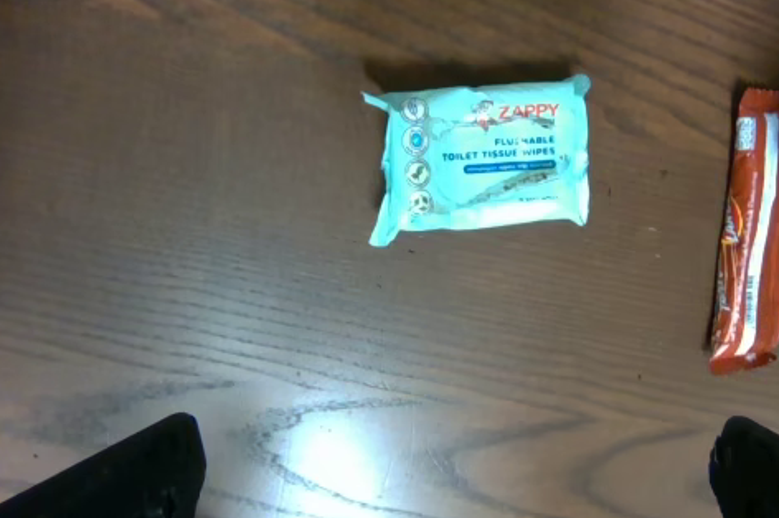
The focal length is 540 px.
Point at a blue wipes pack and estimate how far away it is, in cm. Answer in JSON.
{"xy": [486, 164], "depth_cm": 27.5}
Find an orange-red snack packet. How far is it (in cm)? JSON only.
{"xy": [771, 122], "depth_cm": 33.5}
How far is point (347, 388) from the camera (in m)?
0.313
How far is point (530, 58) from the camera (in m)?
0.302
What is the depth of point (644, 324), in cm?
34.8
